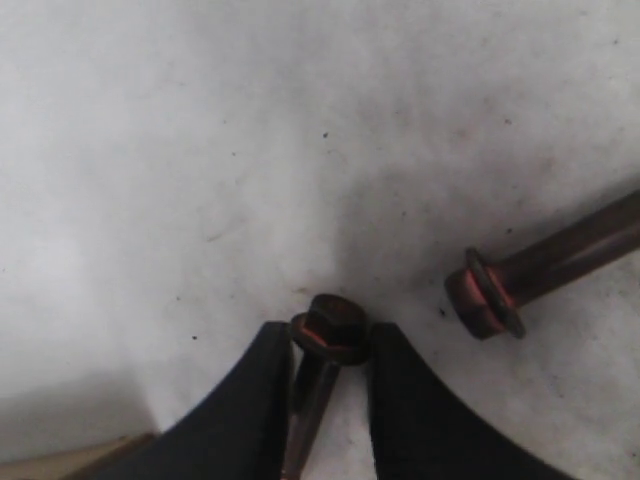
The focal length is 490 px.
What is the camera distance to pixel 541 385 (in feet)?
0.376

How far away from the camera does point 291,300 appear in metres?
0.136

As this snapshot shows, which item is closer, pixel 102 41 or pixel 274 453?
pixel 274 453

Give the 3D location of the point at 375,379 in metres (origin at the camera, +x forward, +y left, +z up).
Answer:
(0.103, -0.011, -0.034)

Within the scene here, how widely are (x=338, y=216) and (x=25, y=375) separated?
0.431 ft

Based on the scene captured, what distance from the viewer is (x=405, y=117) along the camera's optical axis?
0.397 feet

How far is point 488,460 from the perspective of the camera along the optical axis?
0.214 feet

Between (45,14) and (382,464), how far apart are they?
0.537 feet

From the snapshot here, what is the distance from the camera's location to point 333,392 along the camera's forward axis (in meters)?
0.134

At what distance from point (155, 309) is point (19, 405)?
74 mm

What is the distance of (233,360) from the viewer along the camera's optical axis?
14.4 centimetres

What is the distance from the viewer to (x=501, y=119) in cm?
11.3

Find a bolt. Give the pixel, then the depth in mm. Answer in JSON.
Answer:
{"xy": [330, 322], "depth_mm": 116}

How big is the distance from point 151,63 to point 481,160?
98 millimetres

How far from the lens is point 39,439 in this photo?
0.176m

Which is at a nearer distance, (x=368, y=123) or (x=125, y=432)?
(x=368, y=123)

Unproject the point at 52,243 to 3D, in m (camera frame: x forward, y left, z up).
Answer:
(0.166, 0.090, -0.008)

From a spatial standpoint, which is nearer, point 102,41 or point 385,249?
point 385,249
